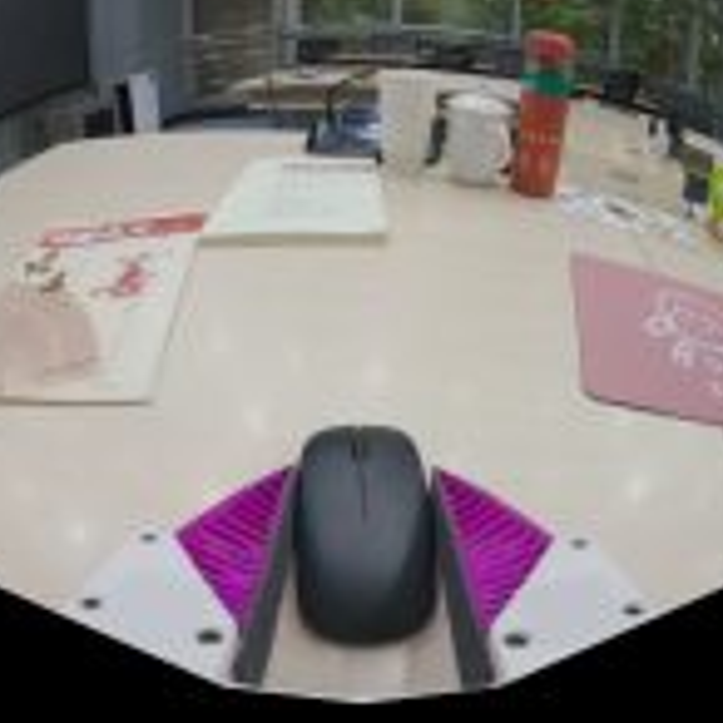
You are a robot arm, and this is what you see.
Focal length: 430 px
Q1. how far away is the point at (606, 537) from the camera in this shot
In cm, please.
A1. approximately 18.1 cm

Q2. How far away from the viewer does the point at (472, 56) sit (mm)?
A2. approximately 2222 mm

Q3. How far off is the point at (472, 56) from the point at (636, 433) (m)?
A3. approximately 2.870 m

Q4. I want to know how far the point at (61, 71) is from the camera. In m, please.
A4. approximately 2.604 m

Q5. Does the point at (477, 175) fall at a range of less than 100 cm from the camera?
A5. yes

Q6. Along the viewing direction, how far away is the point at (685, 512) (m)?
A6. approximately 0.182 m

